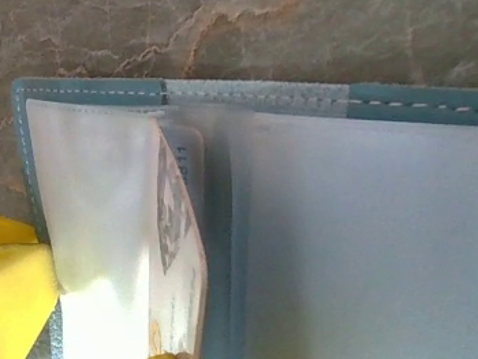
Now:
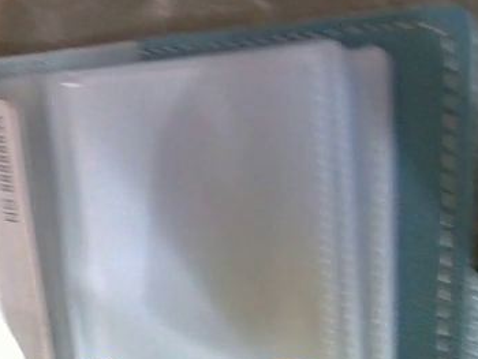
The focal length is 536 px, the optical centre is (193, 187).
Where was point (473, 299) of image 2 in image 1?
out of view
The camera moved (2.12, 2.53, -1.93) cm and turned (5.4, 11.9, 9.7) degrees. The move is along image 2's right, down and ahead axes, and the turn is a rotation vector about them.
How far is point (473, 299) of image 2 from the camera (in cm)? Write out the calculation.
Same point in image 1: out of view, so can't triangulate
Depth ≈ 8.4 cm
